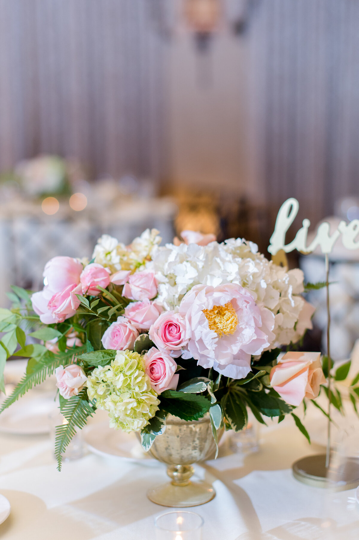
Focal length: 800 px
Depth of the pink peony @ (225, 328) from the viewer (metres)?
1.083 m or so.
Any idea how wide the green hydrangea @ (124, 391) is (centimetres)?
That'd be about 10.2 cm.
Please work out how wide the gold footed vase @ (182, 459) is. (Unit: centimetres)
Probably around 13.1 cm.
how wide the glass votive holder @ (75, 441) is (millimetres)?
Something like 55 mm.
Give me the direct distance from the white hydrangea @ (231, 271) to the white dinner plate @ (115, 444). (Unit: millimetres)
It's about 438 mm.
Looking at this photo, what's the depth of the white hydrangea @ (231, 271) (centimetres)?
Around 112.8 cm.
